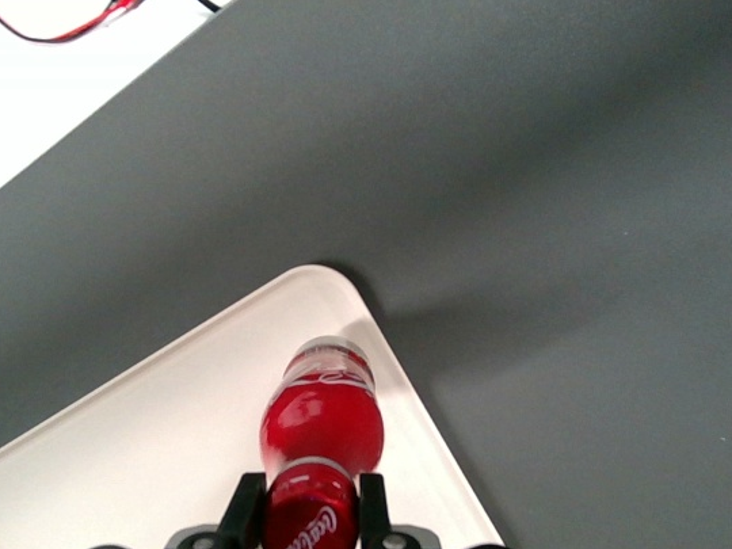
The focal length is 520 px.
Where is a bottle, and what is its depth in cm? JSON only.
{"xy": [321, 431], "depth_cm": 17.2}
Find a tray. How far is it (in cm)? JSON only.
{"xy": [137, 464], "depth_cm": 36.7}
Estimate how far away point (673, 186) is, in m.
0.30
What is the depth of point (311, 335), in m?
0.34
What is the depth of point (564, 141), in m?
0.31
